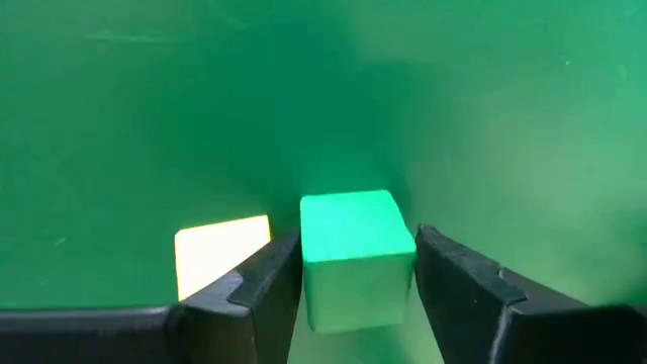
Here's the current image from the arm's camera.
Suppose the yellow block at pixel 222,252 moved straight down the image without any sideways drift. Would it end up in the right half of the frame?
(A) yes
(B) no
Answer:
B
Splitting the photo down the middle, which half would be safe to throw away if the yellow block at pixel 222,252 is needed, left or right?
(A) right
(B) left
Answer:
A
